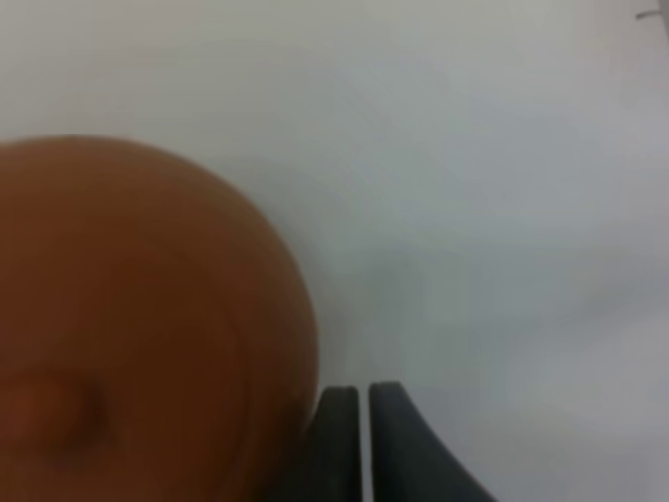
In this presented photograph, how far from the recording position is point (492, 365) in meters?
0.196

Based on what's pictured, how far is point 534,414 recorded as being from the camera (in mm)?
200

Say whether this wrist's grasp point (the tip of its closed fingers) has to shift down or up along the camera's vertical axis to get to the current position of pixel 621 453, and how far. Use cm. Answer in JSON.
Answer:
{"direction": "down", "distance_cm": 3.6}

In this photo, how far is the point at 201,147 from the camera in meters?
0.178

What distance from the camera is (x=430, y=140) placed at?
0.198 meters

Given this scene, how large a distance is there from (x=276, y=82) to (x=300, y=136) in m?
0.017

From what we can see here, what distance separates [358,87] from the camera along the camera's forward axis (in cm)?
19.3

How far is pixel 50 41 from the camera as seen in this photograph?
16.7 centimetres

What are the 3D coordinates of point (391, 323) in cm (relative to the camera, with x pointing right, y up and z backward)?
(1.6, -2.1, -18.7)

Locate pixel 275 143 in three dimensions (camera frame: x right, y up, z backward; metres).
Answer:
(-0.018, 0.031, -0.183)

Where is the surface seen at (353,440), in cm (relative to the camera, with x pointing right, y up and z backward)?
(0.2, -2.8, -9.4)

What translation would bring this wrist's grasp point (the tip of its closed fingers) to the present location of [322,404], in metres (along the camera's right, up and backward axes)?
(-0.005, 0.005, 0.014)

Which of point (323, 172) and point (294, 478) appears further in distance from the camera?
point (323, 172)

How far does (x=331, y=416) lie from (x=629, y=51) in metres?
0.190

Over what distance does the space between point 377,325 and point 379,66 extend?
79mm

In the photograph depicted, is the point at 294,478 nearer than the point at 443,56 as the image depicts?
Yes

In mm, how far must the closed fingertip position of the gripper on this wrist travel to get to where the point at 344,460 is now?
31

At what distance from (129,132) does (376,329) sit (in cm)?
8.8

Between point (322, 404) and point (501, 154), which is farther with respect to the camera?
point (501, 154)

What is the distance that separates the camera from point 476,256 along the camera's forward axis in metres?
0.198

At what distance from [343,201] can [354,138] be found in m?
0.020

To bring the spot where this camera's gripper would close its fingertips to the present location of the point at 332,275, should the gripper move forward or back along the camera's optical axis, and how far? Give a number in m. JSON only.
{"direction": "forward", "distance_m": 0.063}

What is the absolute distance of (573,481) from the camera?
0.202 meters

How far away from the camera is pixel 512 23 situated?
213mm

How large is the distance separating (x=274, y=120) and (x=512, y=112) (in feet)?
0.261
